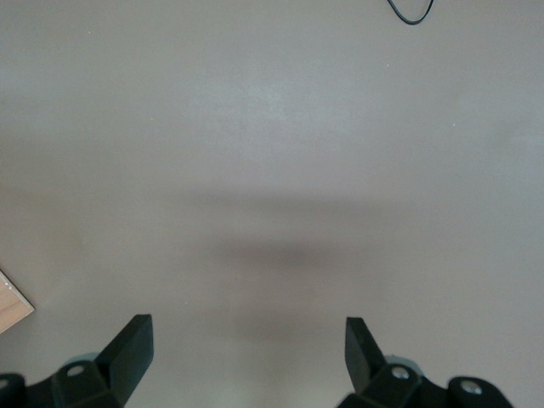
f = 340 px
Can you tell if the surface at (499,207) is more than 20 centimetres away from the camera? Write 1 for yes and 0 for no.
1
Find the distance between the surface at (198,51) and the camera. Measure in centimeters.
52.6
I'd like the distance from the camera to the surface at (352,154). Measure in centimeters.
55.7
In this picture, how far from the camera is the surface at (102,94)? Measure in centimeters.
54.0
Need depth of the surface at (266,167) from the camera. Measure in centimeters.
56.0
